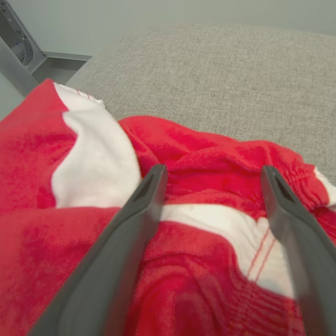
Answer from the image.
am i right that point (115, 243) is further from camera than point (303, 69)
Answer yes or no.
no

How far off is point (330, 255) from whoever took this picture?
5.8 cm

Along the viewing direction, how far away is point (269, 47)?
16.6 cm

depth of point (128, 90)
17.5 cm

